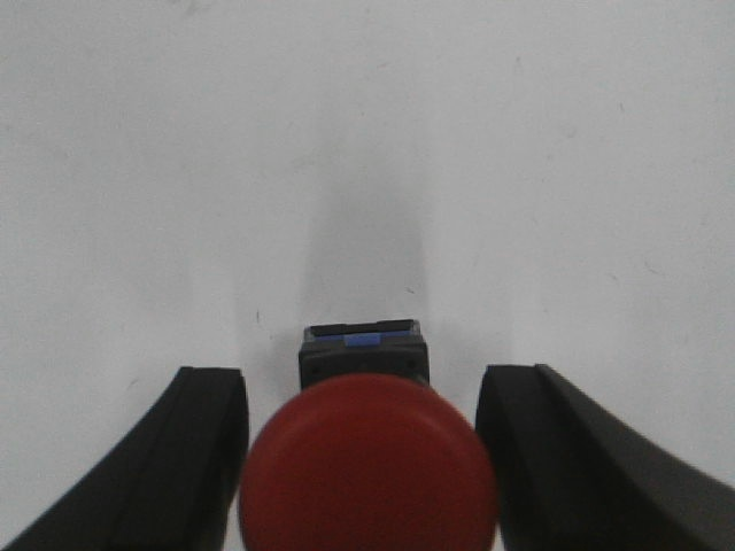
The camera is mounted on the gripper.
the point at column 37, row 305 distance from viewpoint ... 0.156 meters.
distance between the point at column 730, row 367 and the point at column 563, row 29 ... 0.109 meters.
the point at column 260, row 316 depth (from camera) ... 0.159 meters.
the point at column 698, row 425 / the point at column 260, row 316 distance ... 0.131 meters.
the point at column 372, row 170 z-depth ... 0.159 meters.
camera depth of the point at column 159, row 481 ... 0.080 meters.
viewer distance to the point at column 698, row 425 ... 0.167 meters.
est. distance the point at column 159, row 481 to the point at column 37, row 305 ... 0.098 meters.
